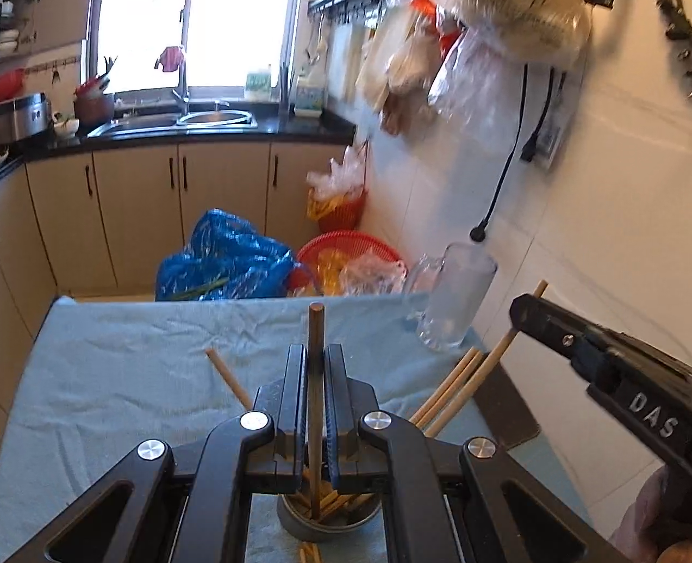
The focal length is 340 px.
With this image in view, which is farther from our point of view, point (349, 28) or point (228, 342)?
point (349, 28)

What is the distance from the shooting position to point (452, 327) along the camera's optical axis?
1.593 feet

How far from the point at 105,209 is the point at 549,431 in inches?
63.94

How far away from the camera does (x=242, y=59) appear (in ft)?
4.765

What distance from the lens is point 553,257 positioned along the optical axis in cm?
51.3

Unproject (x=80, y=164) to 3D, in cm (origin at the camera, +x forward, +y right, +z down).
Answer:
(95.4, -104.7, -46.0)

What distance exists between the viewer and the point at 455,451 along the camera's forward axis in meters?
0.076

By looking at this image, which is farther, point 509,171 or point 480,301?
point 509,171

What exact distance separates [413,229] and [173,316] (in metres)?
0.707

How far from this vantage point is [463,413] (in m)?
0.410

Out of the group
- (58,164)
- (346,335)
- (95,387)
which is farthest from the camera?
(58,164)

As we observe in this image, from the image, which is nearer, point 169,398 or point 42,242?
point 169,398

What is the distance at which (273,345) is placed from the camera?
450mm

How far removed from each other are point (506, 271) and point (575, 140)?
0.298 m

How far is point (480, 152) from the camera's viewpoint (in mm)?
654

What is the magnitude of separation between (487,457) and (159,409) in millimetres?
374

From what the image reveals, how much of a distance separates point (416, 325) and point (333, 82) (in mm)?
1304

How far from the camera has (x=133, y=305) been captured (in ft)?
1.454

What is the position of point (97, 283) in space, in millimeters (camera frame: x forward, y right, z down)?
(1286, -1189, 20)

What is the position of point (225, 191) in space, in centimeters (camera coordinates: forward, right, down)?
(126.4, -48.8, -36.5)

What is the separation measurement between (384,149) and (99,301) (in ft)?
4.743

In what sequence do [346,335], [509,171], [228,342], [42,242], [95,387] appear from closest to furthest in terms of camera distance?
1. [95,387]
2. [228,342]
3. [346,335]
4. [509,171]
5. [42,242]

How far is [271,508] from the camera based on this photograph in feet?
0.884
